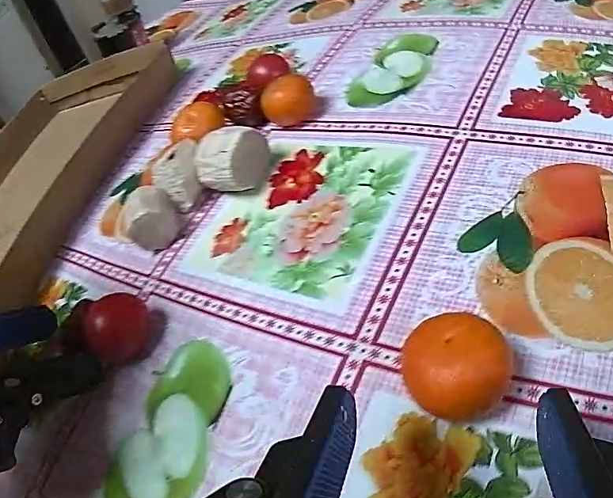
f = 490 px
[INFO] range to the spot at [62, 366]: 192 mm
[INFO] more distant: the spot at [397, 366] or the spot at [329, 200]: the spot at [329, 200]
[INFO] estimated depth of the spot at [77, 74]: 446 mm
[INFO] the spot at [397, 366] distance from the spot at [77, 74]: 453 mm
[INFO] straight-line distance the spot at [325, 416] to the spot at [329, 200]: 141 mm
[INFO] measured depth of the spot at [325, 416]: 104 mm
